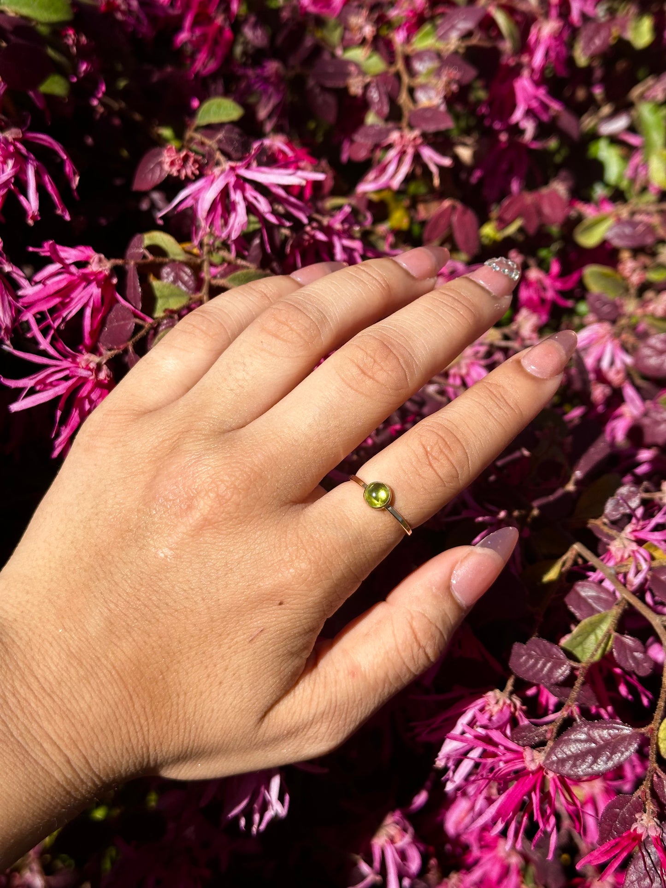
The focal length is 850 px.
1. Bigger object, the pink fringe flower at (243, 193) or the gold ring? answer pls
The pink fringe flower.
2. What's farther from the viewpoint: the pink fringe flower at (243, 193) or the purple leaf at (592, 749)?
The pink fringe flower.
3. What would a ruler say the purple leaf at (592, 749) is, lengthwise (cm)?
2.4cm.
